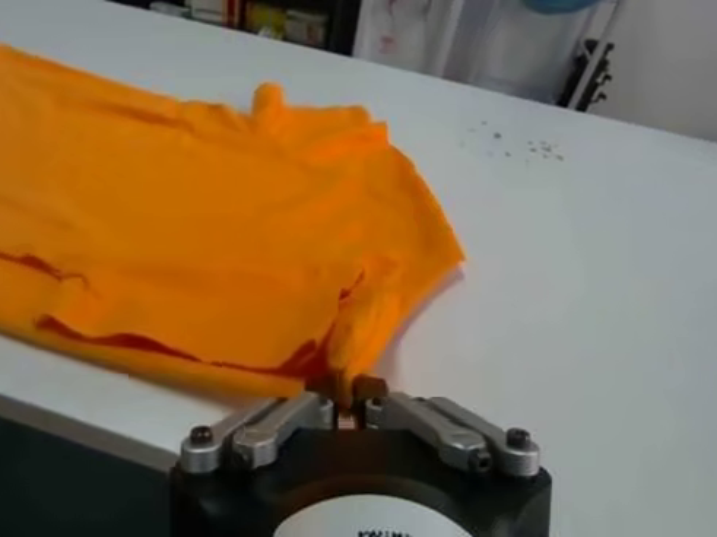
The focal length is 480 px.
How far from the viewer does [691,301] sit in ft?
1.244

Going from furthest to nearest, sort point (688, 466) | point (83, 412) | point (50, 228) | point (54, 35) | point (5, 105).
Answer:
point (54, 35)
point (5, 105)
point (50, 228)
point (688, 466)
point (83, 412)

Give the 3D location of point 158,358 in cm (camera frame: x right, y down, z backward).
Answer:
(-10.5, 4.7, -24.2)

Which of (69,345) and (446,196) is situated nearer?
(69,345)

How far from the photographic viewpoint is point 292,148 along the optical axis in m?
0.432

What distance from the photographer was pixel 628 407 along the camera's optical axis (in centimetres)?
28.6

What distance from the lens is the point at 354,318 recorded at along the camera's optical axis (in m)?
0.278

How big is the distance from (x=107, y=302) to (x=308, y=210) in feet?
0.531

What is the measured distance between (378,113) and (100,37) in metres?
0.364

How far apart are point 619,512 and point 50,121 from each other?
48.9 centimetres

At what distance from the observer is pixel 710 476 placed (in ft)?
0.858

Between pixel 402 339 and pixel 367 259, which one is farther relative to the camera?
pixel 367 259

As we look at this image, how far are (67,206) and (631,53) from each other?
6.584 ft

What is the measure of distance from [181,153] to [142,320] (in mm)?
189

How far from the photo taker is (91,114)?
16.34 inches

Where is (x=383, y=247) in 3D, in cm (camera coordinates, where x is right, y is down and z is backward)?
(1.7, -1.5, -35.0)

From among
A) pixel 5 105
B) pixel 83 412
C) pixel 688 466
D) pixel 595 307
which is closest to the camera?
pixel 83 412

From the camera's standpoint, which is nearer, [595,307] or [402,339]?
[402,339]

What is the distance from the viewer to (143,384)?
0.233m

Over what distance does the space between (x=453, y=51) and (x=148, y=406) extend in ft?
6.256

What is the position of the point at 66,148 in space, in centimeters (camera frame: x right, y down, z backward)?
(-23.9, -9.9, -37.1)

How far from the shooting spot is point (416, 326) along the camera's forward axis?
30.2 cm

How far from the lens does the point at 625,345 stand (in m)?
0.326
